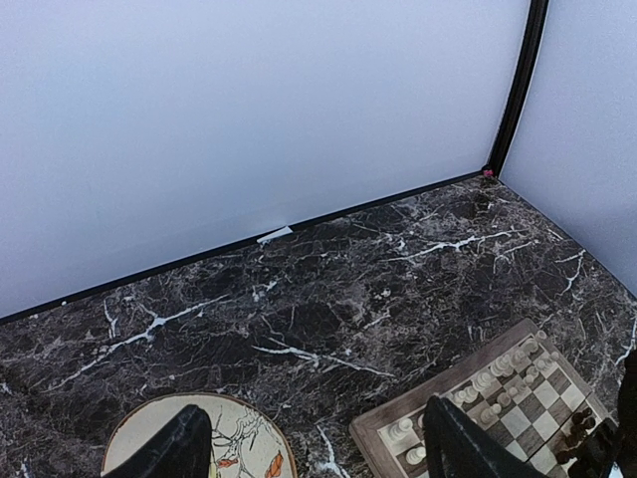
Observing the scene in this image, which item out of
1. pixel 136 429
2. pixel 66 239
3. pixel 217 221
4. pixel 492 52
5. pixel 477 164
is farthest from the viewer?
pixel 477 164

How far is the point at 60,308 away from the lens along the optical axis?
409 millimetres

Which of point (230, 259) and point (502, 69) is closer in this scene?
point (230, 259)

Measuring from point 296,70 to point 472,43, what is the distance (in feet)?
1.19

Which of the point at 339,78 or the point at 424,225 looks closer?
the point at 339,78

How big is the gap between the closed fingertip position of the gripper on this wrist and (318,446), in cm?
26.6

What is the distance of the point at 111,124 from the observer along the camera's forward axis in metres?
0.35

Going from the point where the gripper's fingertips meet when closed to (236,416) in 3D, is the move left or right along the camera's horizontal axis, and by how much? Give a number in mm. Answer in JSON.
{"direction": "left", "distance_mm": 77}

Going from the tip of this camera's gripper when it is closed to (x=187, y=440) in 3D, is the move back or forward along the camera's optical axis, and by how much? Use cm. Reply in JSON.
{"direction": "back", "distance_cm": 1.9}

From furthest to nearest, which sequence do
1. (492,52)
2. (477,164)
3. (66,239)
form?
(477,164)
(492,52)
(66,239)

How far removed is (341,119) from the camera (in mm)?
502

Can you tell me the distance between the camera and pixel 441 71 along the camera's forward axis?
528 mm

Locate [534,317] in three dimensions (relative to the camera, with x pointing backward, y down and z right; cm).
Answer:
(-42.7, 11.5, 33.7)

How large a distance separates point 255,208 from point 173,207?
0.13 metres

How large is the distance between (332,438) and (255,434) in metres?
0.08

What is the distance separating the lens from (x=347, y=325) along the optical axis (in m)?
0.42

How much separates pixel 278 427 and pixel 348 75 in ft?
1.51

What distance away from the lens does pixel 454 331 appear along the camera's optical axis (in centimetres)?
41.6

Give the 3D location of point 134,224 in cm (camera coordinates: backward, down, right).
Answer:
(-44.4, -2.2, -24.9)

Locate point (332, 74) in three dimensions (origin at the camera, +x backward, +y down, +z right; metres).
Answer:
(-0.446, -0.236, 0.033)

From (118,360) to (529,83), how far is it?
93.0 centimetres

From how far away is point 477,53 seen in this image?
0.54m

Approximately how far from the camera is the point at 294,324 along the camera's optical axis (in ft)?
1.38

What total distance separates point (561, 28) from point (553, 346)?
0.63 metres

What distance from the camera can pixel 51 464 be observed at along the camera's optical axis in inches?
9.76

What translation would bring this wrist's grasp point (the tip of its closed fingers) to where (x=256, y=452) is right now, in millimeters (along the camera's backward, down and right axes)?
(-196, 154, -55)

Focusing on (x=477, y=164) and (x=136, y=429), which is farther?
(x=477, y=164)
